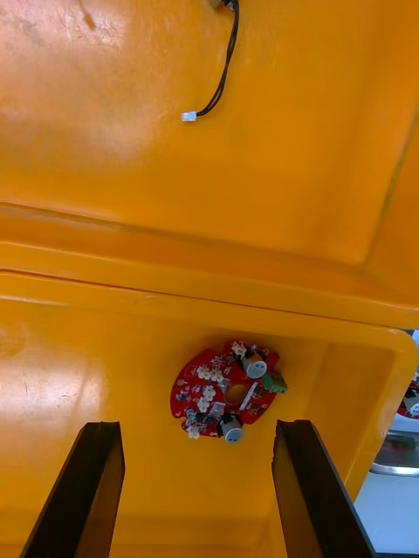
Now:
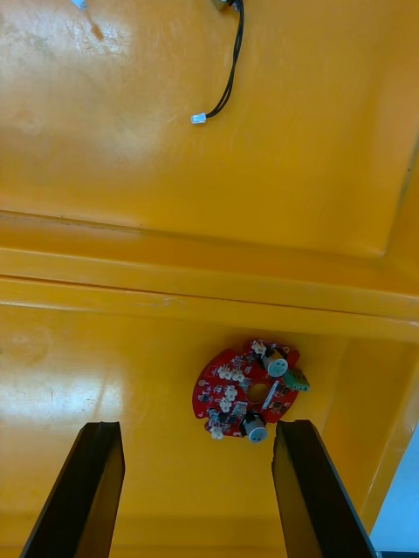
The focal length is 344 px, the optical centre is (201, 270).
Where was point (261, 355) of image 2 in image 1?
[241, 356]
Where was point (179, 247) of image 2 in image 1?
[163, 244]
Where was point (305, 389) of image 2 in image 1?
[282, 391]
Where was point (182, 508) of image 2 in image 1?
[155, 507]
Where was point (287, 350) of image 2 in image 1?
[267, 353]
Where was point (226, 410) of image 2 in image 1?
[204, 410]
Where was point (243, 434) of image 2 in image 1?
[219, 435]
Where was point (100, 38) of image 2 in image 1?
[92, 28]
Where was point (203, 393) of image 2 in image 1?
[181, 393]
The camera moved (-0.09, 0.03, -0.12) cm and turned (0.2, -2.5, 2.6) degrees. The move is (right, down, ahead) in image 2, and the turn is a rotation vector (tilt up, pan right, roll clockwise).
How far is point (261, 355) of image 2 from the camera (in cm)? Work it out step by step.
Match in image 1: (241, 356)
Lens distortion: small
With the camera's turn undone = (241, 356) rotated by (-0.2, 2.5, -2.6) degrees = (260, 356)
Parallax in x = 260 - 261 = -1 px, too small to triangulate
Depth ≈ 25.6 cm
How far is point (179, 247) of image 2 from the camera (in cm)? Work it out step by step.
Match in image 1: (163, 244)
Lens distortion: small
With the camera's turn undone = (163, 244) rotated by (-0.2, 2.5, -2.6) degrees = (177, 247)
Parallax in x = 177 - 179 = -2 px, too small to triangulate
Depth ≈ 21.7 cm
